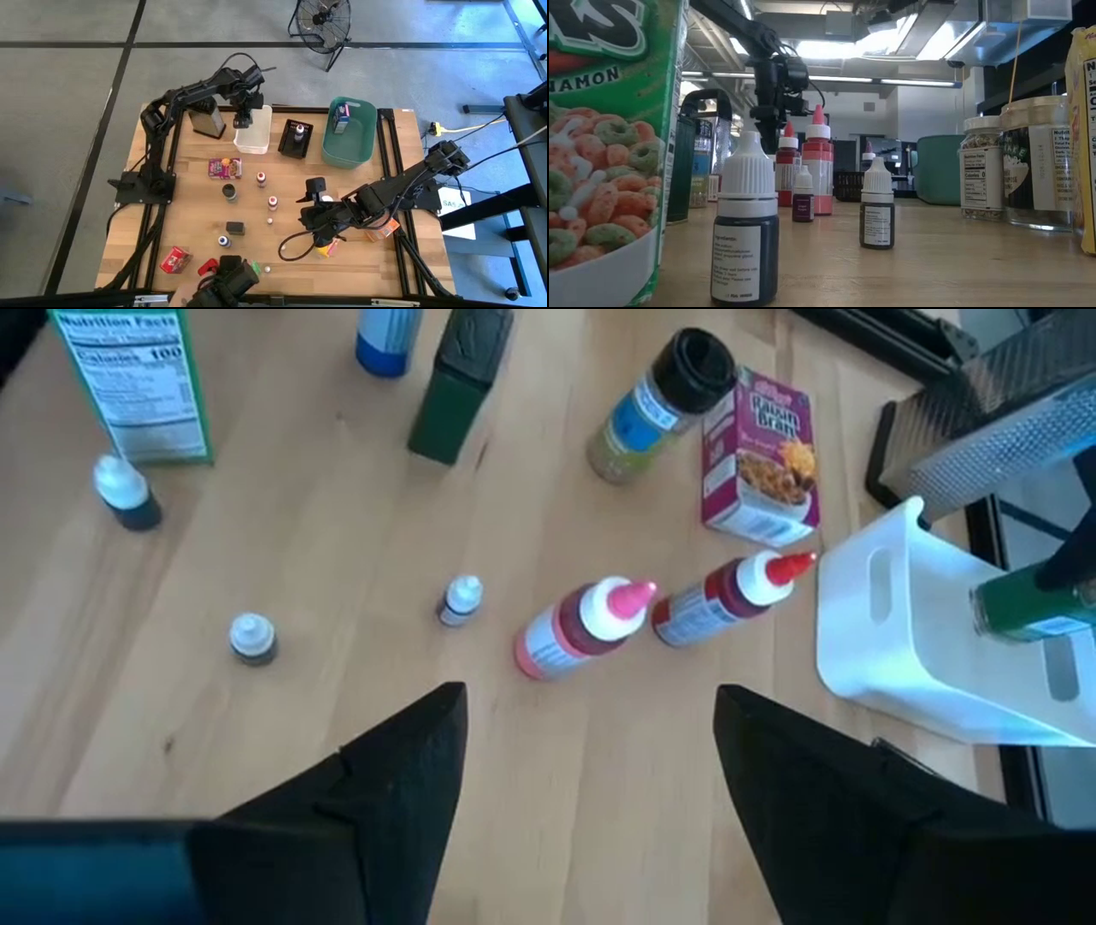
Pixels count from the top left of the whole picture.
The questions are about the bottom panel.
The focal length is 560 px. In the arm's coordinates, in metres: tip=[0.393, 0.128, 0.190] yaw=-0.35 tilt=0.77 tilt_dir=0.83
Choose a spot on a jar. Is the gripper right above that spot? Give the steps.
Jar: pixel (1028, 602)
Going straight down, the gripper lands at: (428, 771)
Offset right in the image ~ 0.407 m
Offset up in the image ~ 0.123 m
Image right, in the arm's axes = (cos(yaw), sin(yaw)) = (cos(-0.35), sin(-0.35)) = (0.939, -0.343)
Image up, in the arm's axes = (-sin(yaw), cos(yaw)) = (0.343, 0.939)
Move = offset right * image right + offset up * image up = 0.407 * (0.939, -0.343) + 0.123 * (0.343, 0.939) = (0.424, -0.024) m
Target = tip + move = (0.393, 0.128) + (0.424, -0.024) = (0.817, 0.104) m
Distance to move = sqrt(0.424**2 + (-0.024)**2) = 0.425 m
Lined up (within 0.02 m)? 0.425 >= 0.02, so no
